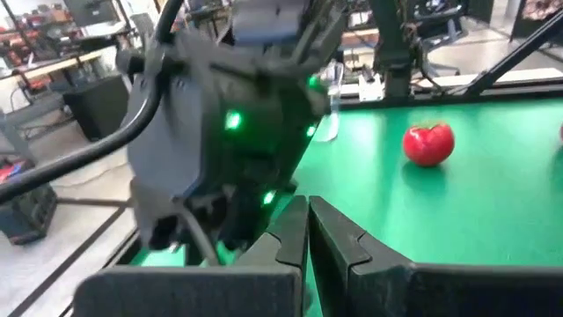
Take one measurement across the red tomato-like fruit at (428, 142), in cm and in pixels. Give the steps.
Real span ≈ 5.5 cm
Edge pixels: (427, 127), (430, 166)
Span in pixels = √((430 - 427)² + (166 - 127)²) = 39 px
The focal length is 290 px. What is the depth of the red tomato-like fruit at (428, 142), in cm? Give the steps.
Distance from the camera = focal length × real span / span in pixels = 290 × 5.5 / 39 = 40.9 cm
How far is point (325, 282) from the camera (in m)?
0.079
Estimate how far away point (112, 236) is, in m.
1.790
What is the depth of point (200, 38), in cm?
13.9
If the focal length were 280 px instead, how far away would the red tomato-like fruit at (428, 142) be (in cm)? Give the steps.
Distance from the camera = focal length × real span / span in pixels = 280 × 5.5 / 39 = 39.5 cm
